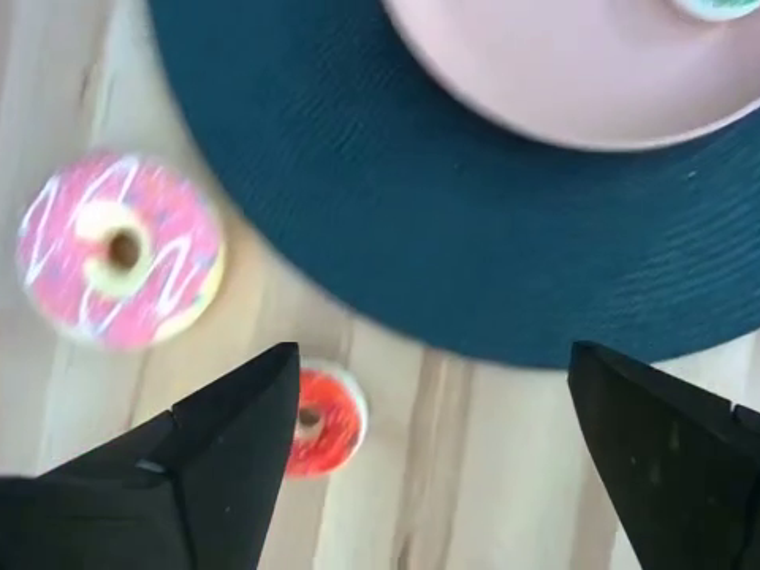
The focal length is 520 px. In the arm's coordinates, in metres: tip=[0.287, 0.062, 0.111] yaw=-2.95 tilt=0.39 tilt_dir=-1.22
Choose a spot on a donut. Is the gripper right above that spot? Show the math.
Donut: pixel (121, 243)
Going straight down, the gripper lands at: (440, 332)
Offset right in the image ≈ -0.135 m
Offset up in the image ≈ 0.038 m
Image right, in the arm's axes = (cos(yaw), sin(yaw)) = (cos(-2.95), sin(-2.95)) = (-0.982, -0.190)
Image up, in the arm's axes = (-sin(yaw), cos(yaw)) = (0.190, -0.982)
Move = offset right · image right + offset up · image up = -0.135 · (-0.982, -0.190) + 0.038 · (0.190, -0.982) = (0.140, -0.012) m
Target = tip + move = (0.287, 0.062) + (0.140, -0.012) = (0.427, 0.050) m
Distance to move = √(0.140² + (-0.012)²) = 0.141 m
Lined up (within 0.02 m)? 0.141 ≥ 0.02, so no
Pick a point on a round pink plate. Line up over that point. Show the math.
Round pink plate: pixel (596, 73)
Going straight down, the gripper lands at: (440, 332)
Offset right in the image ≈ 0.067 m
Offset up in the image ≈ 0.111 m
Image right, in the arm's axes = (cos(yaw), sin(yaw)) = (cos(-2.95), sin(-2.95)) = (-0.982, -0.190)
Image up, in the arm's axes = (-sin(yaw), cos(yaw)) = (0.190, -0.982)
Move = offset right · image right + offset up · image up = 0.067 · (-0.982, -0.190) + 0.111 · (0.190, -0.982) = (-0.045, -0.122) m
Target = tip + move = (0.287, 0.062) + (-0.045, -0.122) = (0.242, -0.060) m
Distance to move = √((-0.045)² + (-0.122)²) = 0.130 m
Lined up before the move (within 0.02 m)? 0.130 ≥ 0.02, so no
